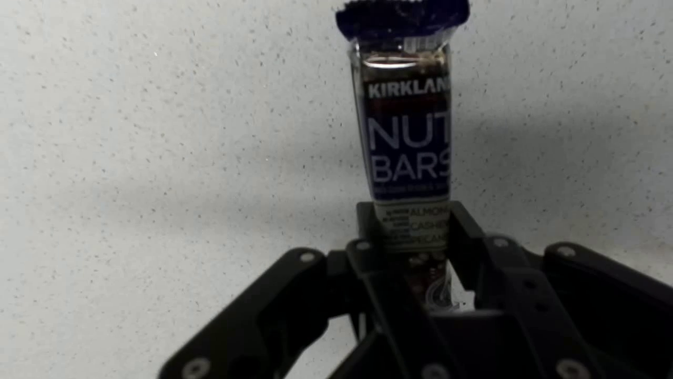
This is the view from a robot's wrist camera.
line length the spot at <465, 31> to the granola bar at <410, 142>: 17 centimetres
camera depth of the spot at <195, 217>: 33 centimetres
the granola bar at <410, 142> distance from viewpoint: 14 centimetres
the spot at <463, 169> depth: 31 centimetres
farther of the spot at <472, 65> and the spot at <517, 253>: the spot at <472, 65>
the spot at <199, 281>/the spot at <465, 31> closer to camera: the spot at <465, 31>
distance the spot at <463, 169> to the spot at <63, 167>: 32 centimetres
